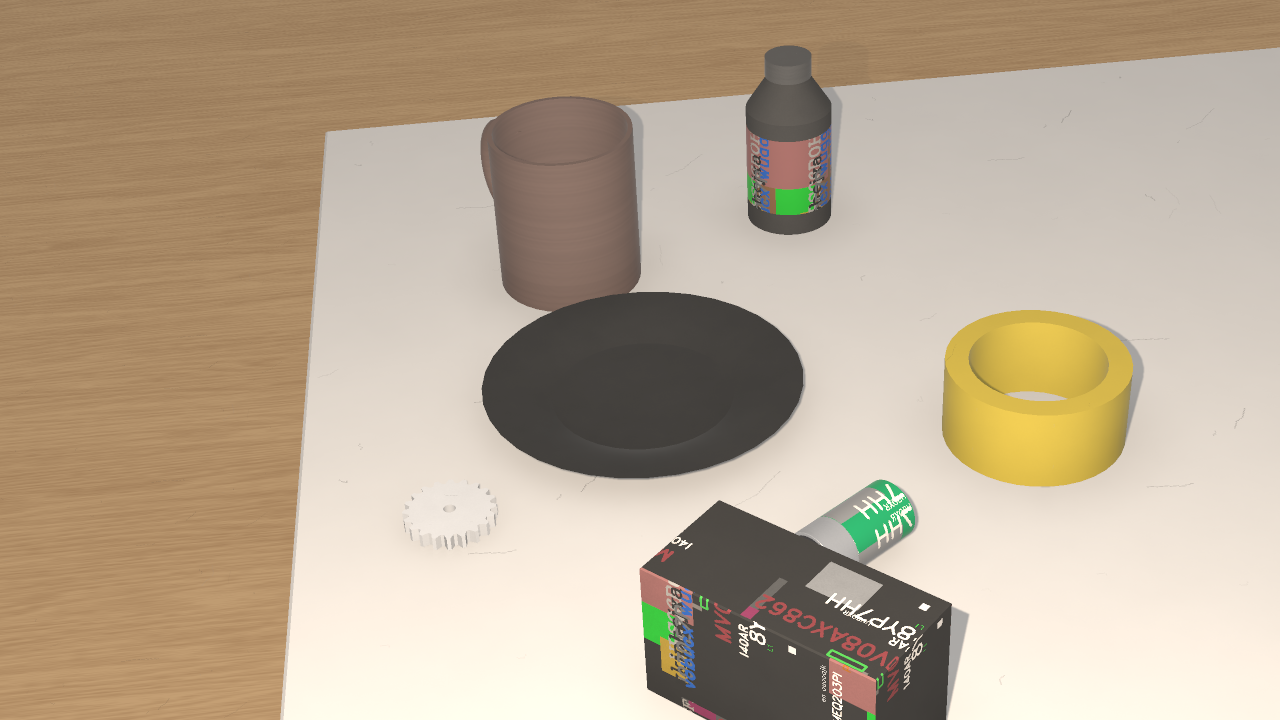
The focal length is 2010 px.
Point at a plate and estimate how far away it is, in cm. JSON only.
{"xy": [642, 385], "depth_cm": 118.2}
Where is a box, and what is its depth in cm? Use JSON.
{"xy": [787, 629], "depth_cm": 89.4}
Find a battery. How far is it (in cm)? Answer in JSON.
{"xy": [864, 522], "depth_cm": 102.8}
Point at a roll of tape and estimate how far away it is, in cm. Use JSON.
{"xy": [1030, 427], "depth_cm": 107.1}
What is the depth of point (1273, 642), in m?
0.984
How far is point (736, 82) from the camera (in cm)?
326.9
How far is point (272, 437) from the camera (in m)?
2.530
